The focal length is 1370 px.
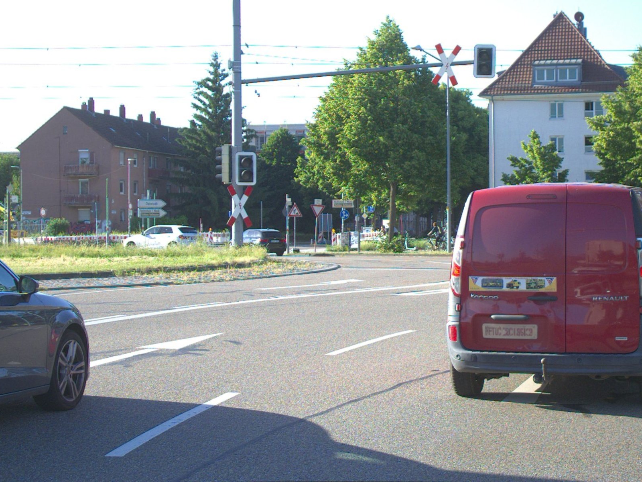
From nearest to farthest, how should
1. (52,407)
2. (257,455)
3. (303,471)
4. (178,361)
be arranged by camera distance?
(303,471) → (257,455) → (52,407) → (178,361)

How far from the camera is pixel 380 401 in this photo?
11301 millimetres

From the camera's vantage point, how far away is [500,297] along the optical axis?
1042cm

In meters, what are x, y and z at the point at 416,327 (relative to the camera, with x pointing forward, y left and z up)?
(17.68, -1.23, -1.11)

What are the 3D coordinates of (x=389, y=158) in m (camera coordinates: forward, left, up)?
(71.12, -3.52, 4.26)

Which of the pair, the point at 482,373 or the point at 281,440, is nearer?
the point at 281,440

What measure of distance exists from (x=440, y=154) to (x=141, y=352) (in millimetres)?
57729

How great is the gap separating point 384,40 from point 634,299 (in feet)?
210

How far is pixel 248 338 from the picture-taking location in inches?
638

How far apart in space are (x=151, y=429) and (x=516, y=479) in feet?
9.63

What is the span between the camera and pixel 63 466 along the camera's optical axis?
8.45 m

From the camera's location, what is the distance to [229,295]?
937 inches

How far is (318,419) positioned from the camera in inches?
412

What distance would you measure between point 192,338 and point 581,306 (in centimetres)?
682

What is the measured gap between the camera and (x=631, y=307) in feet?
33.1

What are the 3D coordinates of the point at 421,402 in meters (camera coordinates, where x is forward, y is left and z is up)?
(11.30, -0.83, -1.32)

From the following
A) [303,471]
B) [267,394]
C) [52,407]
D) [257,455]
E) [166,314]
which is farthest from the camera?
[166,314]

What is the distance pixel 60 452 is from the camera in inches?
348

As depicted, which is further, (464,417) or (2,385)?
(464,417)

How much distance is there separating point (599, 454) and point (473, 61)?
33033 mm

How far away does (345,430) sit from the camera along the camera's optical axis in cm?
984

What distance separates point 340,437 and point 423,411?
4.27ft

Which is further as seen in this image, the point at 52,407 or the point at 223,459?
the point at 52,407
